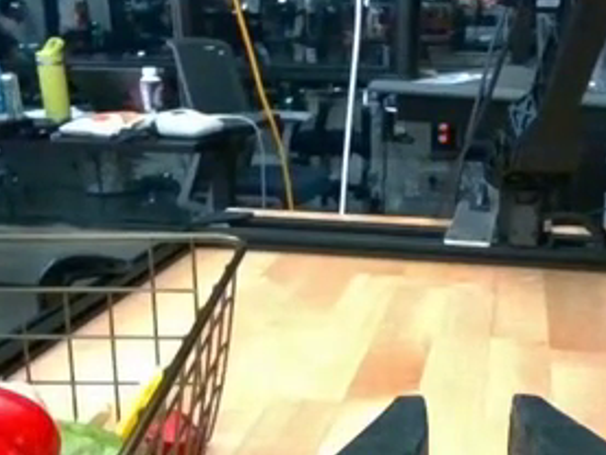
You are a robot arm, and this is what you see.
What's the distance between the point at column 191, row 158 and the point at column 585, row 22? (in inches)
69.6

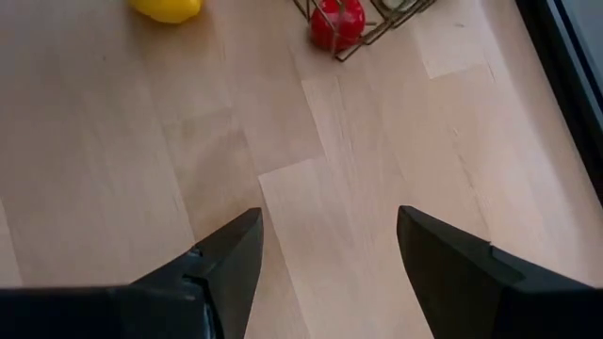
What's the distance between the point at column 319, row 176 and the point at column 350, row 258? (in inches)
2.2

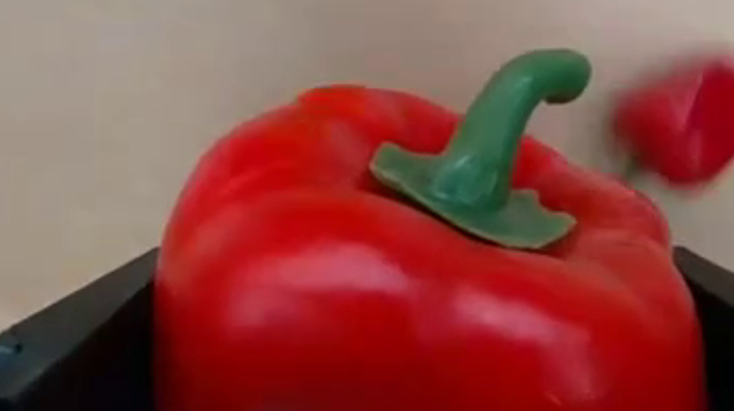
What's the distance between the point at column 216, row 41 and the point at column 306, row 336? (in inches)
6.0

